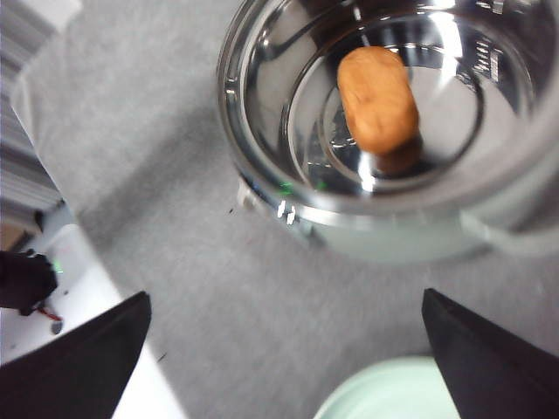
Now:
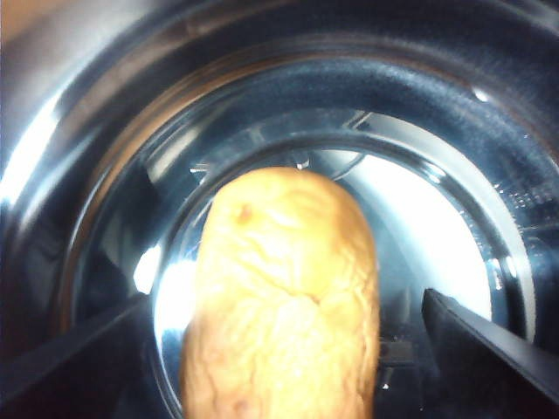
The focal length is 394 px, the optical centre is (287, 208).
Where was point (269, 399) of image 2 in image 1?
[376, 91]
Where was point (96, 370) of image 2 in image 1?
on the gripper
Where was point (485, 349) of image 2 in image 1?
on the gripper
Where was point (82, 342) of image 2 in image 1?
on the gripper
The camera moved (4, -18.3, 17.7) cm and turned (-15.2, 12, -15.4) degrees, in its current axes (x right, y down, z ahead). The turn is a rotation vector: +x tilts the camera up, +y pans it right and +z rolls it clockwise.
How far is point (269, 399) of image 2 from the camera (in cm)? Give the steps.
Same point in image 1: (376, 91)
Lens distortion: small
With the camera's turn undone = (376, 91) rotated by (15.2, -12, 15.4) degrees = (342, -7)
Disparity in y = -7 − 399 = -406 px
Pixels from centre = -7 − 208 = -215 px
Depth = (focal length × move down − pixels from centre × move ahead) ÷ disparity = (394 × (-18.3) − (-215) × 17.7) ÷ (-406) = (-7210.2 − (-3805.5)) ÷ (-406) = -3404.7 ÷ (-406) = 8.4 cm
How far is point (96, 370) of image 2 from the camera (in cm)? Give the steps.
Same point in image 1: it moves with the camera, so can't triangulate
Depth by eye ≈ 9.1 cm
